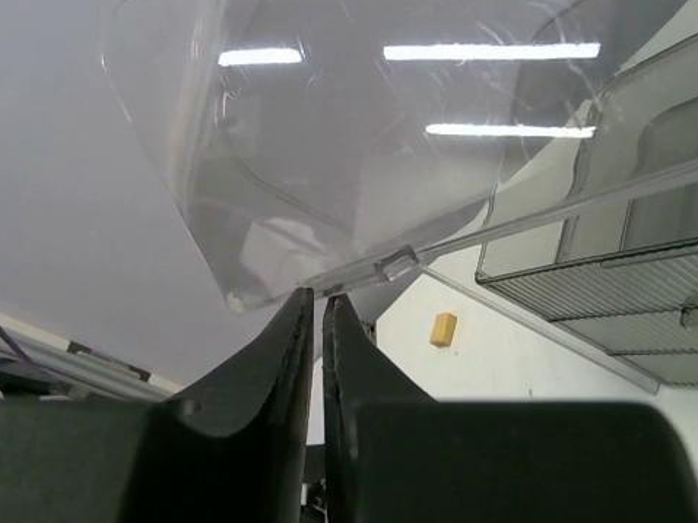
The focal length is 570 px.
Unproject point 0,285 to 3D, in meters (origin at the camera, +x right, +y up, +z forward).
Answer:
(-0.488, -0.034, 0.794)

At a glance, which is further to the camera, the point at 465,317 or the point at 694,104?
the point at 465,317

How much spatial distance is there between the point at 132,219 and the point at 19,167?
0.141 meters

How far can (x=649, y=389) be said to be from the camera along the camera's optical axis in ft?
1.230

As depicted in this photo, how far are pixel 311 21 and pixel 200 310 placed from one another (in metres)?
0.626

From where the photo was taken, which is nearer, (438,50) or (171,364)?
(438,50)

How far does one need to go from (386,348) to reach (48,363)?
501 millimetres

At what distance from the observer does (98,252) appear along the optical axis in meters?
0.749

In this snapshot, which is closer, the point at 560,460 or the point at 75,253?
the point at 560,460

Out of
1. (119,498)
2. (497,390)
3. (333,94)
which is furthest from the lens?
(497,390)

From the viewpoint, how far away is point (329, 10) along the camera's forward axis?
0.238 metres

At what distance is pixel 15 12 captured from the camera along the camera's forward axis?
21.75 inches

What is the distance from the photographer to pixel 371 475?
32 millimetres

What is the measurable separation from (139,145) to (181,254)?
16.1 cm

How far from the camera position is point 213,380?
87 mm

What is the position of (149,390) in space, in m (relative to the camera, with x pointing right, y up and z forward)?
(-0.310, -0.200, 0.894)

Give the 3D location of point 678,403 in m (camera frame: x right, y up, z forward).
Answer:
(0.204, -0.088, 0.356)

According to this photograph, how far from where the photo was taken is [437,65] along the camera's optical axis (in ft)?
0.804

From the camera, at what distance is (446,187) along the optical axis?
0.829ft

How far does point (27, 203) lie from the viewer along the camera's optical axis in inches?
27.68

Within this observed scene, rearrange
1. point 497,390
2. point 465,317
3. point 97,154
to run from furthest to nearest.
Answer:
point 97,154 → point 465,317 → point 497,390

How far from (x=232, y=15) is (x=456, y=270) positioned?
465mm

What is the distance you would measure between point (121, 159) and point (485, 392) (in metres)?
0.473
